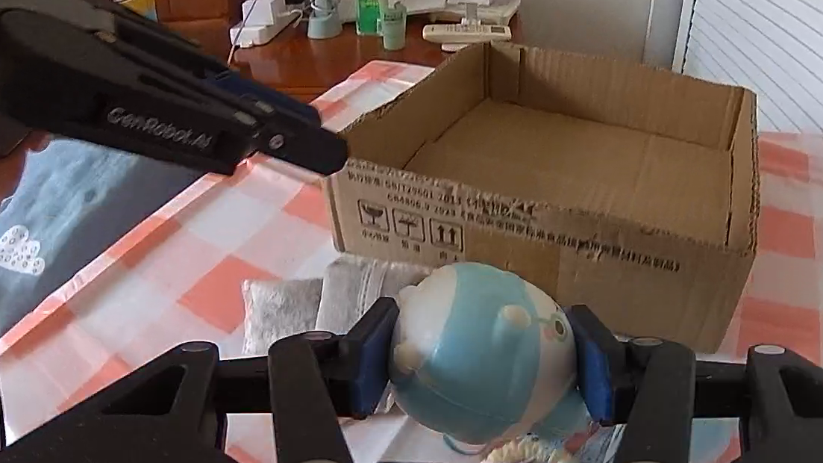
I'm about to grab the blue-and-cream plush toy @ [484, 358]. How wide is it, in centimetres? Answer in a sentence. The true width of the blue-and-cream plush toy @ [484, 358] is 4 cm.
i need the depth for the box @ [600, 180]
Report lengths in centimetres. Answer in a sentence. The camera sees the box @ [600, 180] at a depth of 43 cm.
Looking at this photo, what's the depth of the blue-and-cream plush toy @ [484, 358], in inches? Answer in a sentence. The z-distance from the camera to the blue-and-cream plush toy @ [484, 358] is 4 in.
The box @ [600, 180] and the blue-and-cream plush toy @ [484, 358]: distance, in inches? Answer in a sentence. Taking depth into account, the box @ [600, 180] and the blue-and-cream plush toy @ [484, 358] are 13 in apart.
